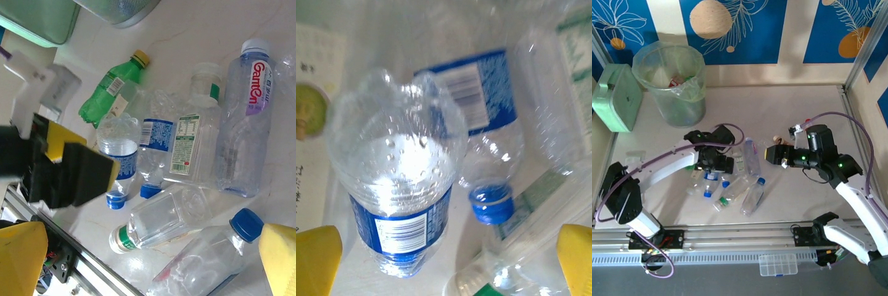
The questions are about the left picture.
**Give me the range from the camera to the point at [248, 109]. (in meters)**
0.258m

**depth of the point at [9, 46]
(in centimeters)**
68.4cm

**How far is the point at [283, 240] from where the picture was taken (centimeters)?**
7.8cm

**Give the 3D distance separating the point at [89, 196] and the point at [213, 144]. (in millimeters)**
150mm

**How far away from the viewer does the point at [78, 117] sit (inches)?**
22.4in

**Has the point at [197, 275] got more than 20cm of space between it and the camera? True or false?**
true

